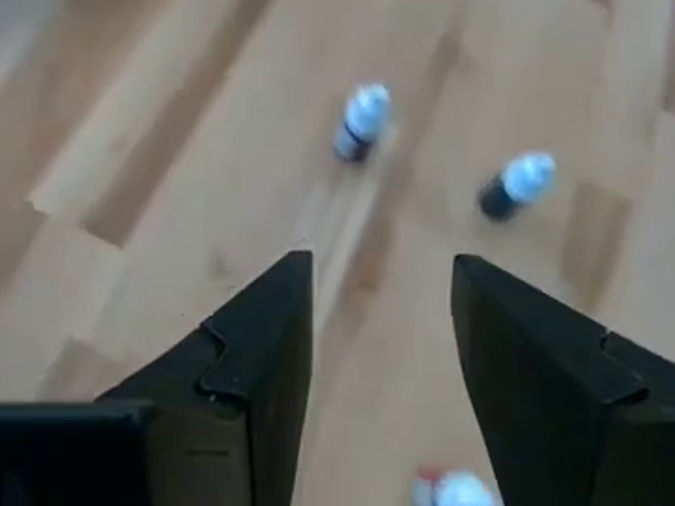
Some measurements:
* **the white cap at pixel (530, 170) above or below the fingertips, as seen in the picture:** above
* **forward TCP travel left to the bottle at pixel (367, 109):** 16.0 centimetres
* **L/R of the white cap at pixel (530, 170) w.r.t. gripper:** right
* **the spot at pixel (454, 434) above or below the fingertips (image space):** below
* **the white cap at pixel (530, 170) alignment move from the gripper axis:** right 7.4 centimetres and down 3.2 centimetres
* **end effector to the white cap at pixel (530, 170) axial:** 15.7 centimetres
